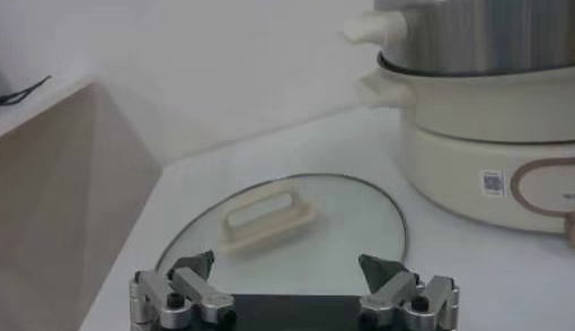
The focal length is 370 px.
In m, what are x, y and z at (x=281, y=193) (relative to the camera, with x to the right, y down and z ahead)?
(-0.007, 0.030, 0.392)

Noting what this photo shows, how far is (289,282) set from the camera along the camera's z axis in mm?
357

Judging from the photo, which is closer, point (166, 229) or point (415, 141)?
point (415, 141)

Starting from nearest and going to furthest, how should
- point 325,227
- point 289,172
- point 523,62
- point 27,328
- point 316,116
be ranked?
point 523,62 < point 325,227 < point 289,172 < point 316,116 < point 27,328

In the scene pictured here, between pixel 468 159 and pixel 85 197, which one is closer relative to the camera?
pixel 468 159

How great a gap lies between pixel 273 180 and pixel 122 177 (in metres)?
0.379

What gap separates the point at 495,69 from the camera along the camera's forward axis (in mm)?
262

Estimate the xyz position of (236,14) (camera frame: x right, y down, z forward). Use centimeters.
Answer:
(-8.7, -25.5, 62.4)

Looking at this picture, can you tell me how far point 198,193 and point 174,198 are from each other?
0.046m

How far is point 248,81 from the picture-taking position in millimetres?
673

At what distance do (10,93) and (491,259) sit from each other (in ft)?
2.613

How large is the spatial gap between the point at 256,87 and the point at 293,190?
34.2 cm

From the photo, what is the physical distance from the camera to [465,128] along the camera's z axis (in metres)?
0.308

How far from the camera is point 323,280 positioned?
0.348 meters

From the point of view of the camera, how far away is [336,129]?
2.073ft

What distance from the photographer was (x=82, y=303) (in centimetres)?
89.0

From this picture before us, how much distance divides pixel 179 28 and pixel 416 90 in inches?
18.01

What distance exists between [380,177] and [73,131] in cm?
58.4

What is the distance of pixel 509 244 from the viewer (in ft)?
1.061

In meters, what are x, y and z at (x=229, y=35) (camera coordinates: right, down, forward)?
(-0.101, -0.224, 0.639)

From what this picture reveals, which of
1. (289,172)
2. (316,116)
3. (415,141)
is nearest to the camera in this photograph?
(415,141)

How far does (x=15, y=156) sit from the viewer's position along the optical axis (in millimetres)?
714

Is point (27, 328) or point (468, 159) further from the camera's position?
point (27, 328)
